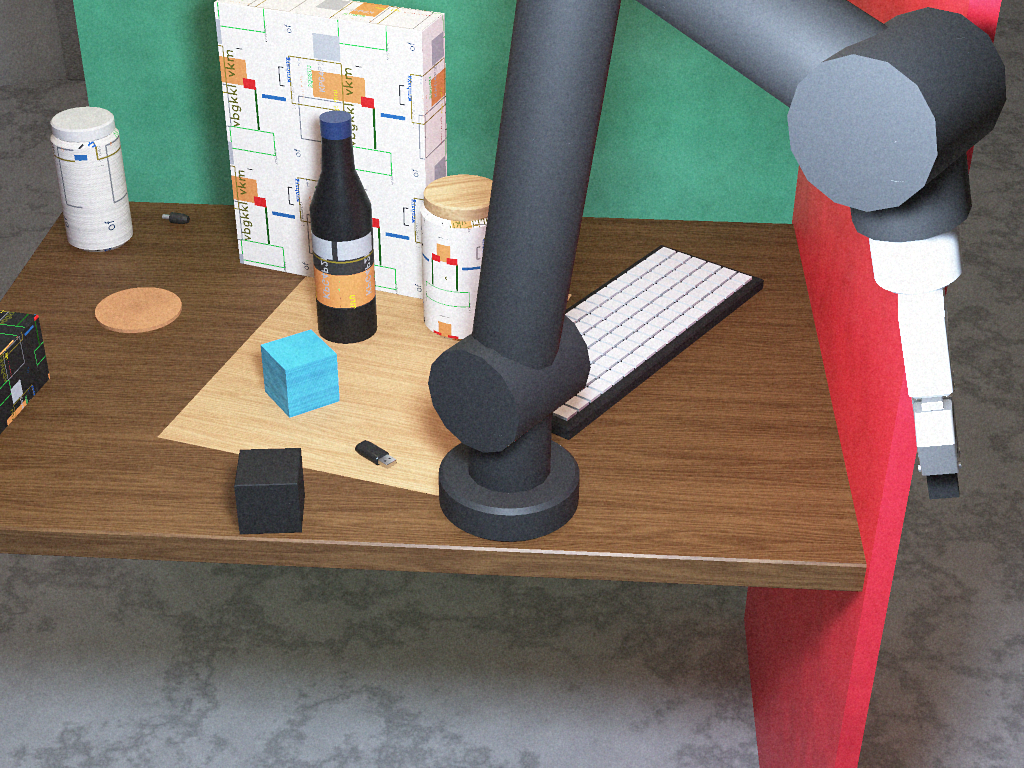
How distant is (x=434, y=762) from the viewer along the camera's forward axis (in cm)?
186.8

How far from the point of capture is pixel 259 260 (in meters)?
1.645

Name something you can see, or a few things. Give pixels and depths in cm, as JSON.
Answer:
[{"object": "cube", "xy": [270, 491], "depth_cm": 123.7}, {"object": "bottle", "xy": [342, 239], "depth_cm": 145.4}]

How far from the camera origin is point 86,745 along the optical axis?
188.7 centimetres

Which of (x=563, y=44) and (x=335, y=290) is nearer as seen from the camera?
(x=563, y=44)

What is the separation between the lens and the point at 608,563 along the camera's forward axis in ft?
4.095

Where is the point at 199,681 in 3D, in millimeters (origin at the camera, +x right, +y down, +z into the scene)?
(-410, 390, 1983)

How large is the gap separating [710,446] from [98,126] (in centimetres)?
74.0

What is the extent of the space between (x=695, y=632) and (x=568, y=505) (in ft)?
2.845

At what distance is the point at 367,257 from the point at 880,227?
0.689 metres

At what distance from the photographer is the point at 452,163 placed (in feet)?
6.198

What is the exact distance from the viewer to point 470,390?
3.917 feet

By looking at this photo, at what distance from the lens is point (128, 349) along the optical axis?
150.6 cm

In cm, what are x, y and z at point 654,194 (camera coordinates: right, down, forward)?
(17.9, -23.8, 189.6)

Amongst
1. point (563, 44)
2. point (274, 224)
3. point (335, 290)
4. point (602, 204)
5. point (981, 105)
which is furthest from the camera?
point (602, 204)

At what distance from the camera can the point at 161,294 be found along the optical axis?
1591mm

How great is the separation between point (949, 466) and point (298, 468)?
54.7 centimetres

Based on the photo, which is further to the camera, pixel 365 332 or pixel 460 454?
pixel 365 332
